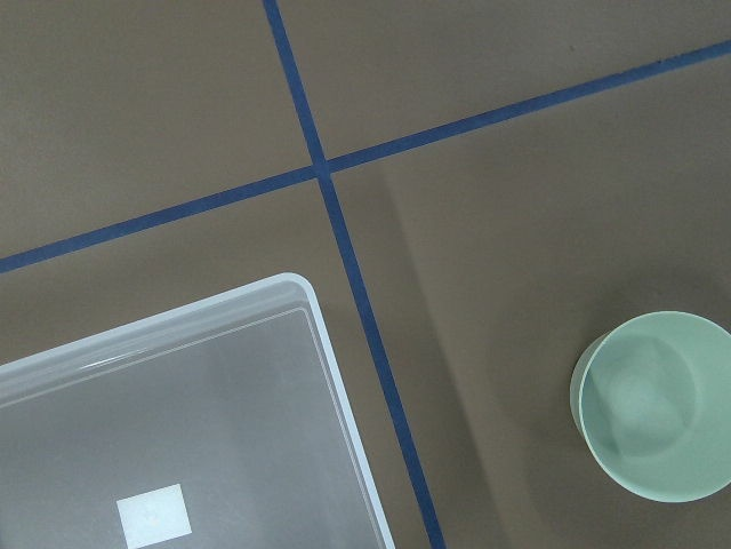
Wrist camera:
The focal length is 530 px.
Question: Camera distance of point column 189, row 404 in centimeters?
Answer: Depth: 37 cm.

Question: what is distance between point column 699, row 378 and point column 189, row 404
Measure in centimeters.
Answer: That's roughly 36 cm.

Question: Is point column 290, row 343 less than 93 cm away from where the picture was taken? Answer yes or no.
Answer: yes

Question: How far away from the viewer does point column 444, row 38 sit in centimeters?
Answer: I'd say 39 cm.

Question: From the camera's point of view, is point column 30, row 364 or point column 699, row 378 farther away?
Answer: Farther: point column 699, row 378

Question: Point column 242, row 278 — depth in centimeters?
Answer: I'd estimate 38 cm.

